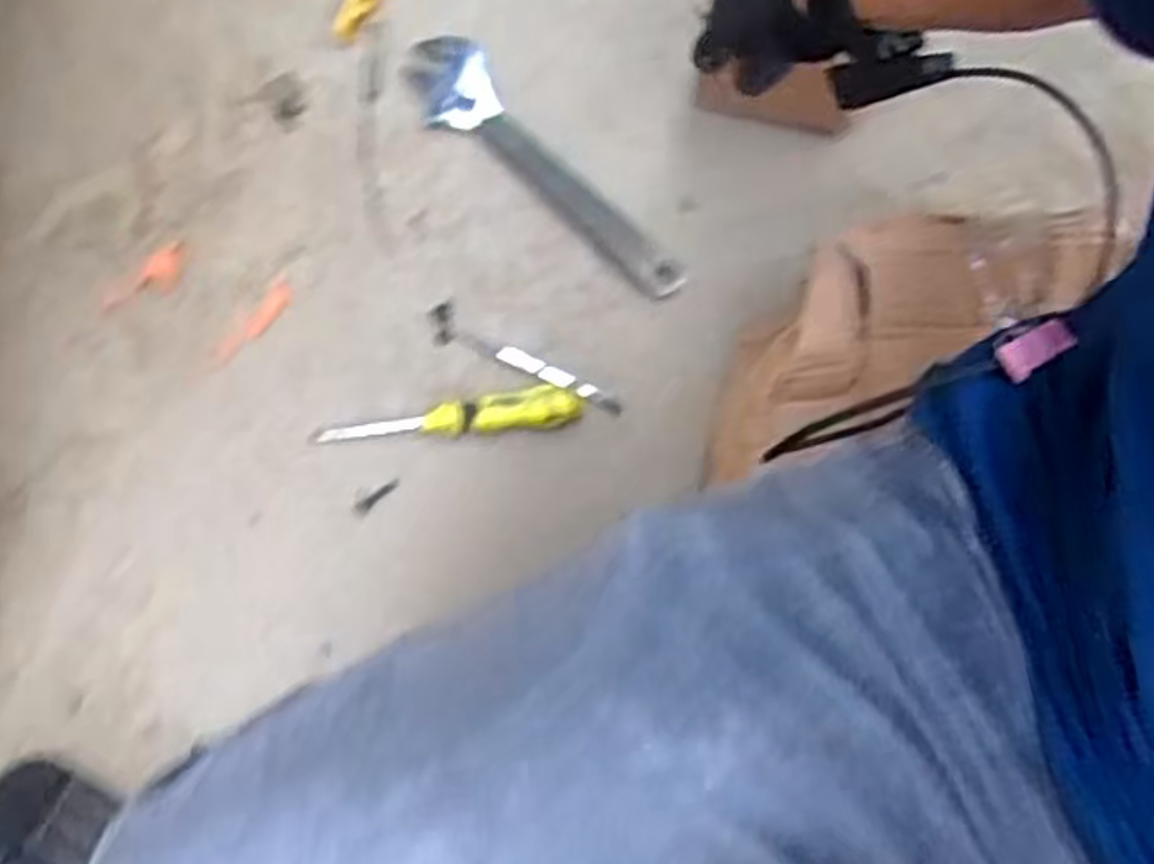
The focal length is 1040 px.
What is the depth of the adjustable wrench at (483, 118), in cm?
84.5
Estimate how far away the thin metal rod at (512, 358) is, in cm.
80.1
